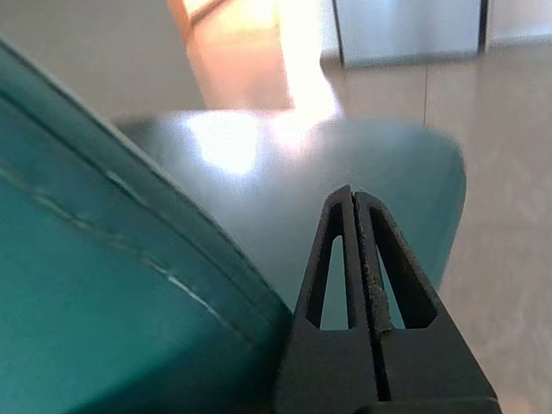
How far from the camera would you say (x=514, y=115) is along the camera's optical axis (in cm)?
135.0

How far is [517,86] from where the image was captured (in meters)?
1.467

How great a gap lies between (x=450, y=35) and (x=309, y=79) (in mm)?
642

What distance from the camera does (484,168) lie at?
3.939 ft

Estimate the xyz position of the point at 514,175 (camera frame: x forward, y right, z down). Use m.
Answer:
(1.142, 0.682, -0.091)

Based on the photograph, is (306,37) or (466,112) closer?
(466,112)

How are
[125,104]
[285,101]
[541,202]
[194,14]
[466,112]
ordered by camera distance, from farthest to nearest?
[194,14], [285,101], [466,112], [541,202], [125,104]

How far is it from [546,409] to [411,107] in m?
1.150

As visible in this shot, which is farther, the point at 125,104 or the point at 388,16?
the point at 388,16

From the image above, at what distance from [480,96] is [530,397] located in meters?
1.133

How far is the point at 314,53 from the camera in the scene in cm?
218.1

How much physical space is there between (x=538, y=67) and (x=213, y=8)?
8.294 feet

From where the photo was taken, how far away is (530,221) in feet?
3.303

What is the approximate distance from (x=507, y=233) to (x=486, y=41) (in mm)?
1097

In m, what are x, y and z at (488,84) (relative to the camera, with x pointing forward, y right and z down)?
(1.536, 0.804, -0.467)

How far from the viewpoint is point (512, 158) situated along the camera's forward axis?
120.1 cm

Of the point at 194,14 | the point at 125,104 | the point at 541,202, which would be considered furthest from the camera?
the point at 194,14

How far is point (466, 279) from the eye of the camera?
3.061 ft

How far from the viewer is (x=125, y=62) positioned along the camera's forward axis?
31.07 inches

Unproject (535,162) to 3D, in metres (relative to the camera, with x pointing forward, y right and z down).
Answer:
(1.158, 0.757, -0.131)

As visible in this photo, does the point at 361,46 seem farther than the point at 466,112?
Yes

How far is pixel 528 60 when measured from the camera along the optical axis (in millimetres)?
1584

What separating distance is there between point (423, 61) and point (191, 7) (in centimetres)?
177.7
